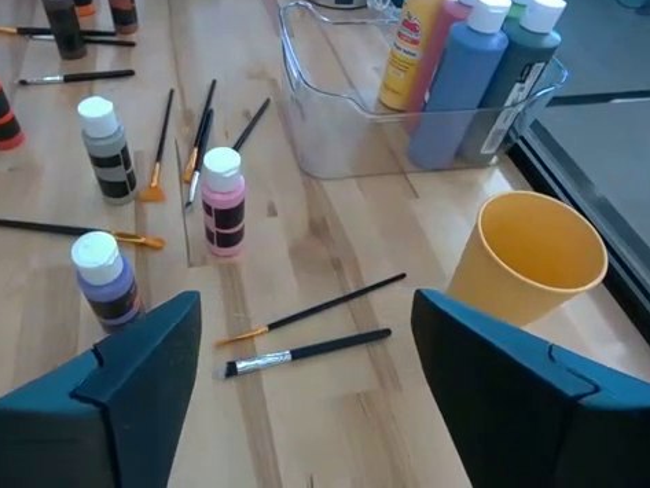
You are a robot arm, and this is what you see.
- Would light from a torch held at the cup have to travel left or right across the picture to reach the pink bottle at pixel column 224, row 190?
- Left.
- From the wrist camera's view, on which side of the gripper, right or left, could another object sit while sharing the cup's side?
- Right.
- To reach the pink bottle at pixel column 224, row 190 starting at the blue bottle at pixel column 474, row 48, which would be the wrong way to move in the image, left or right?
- Right.
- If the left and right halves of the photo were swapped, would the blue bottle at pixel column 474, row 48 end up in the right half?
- No.
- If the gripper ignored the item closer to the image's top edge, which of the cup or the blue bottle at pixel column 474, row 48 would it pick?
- The cup.
